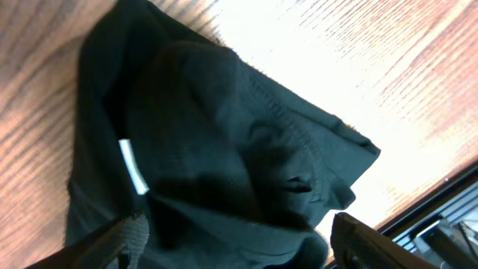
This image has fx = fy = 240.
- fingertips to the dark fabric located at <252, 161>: 0.07 m.
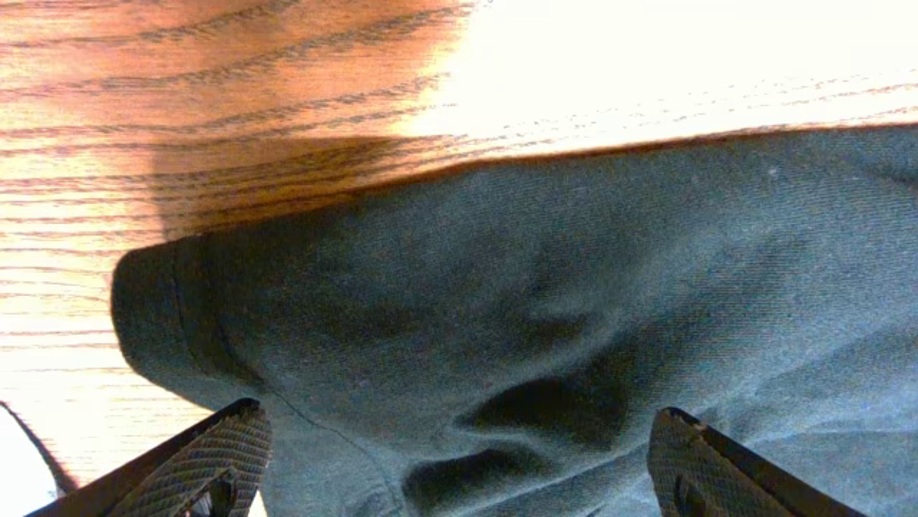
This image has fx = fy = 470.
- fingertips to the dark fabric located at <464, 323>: 0.03 m.
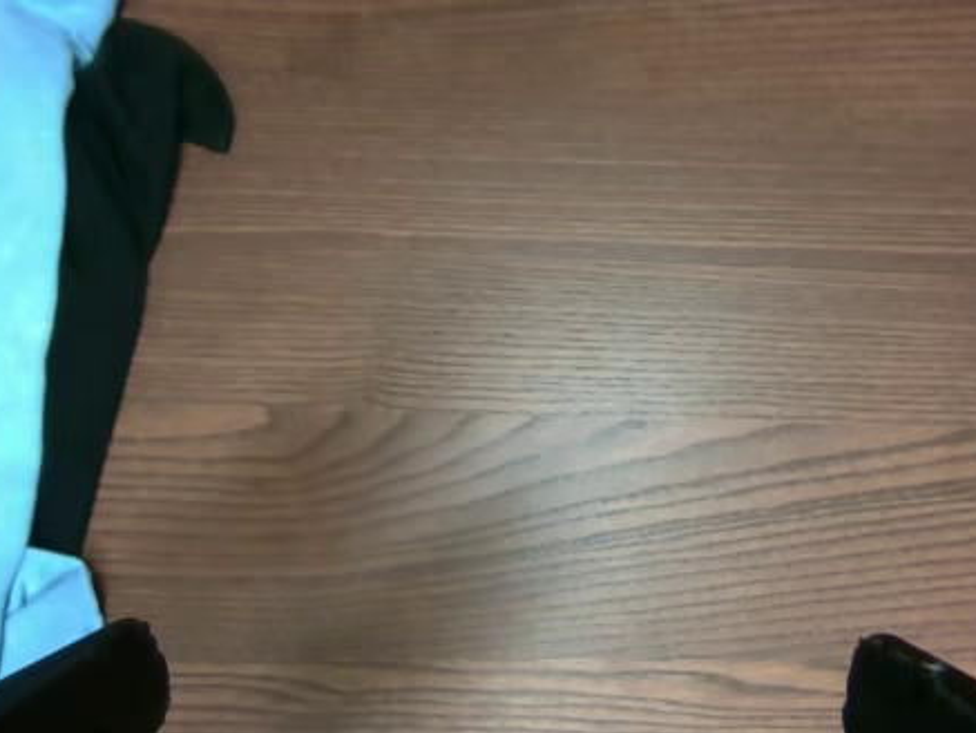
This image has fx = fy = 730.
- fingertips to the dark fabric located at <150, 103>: 0.35 m.
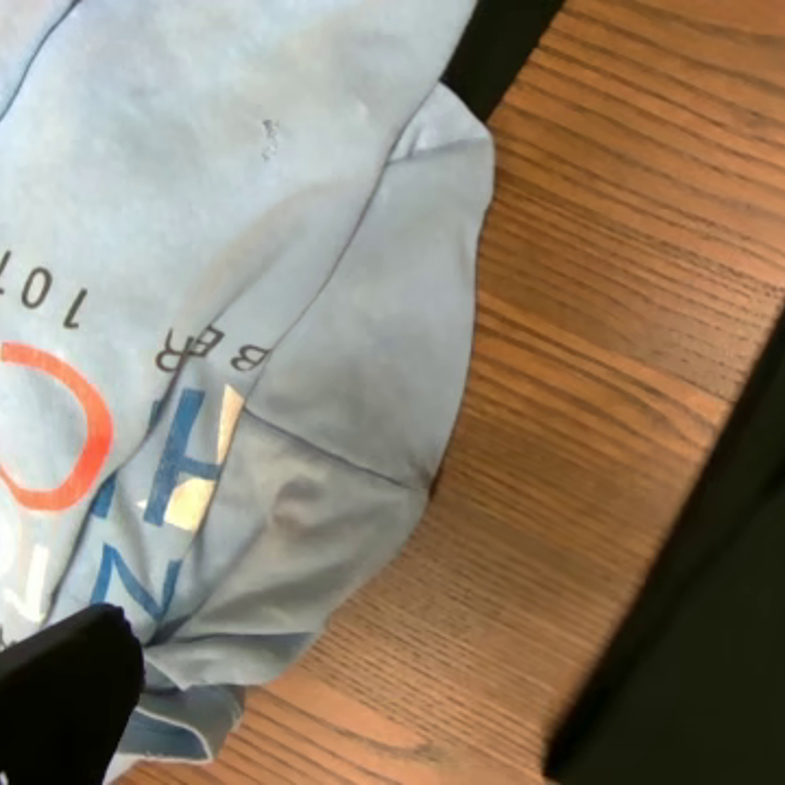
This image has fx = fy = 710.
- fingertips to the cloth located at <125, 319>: 0.18 m.
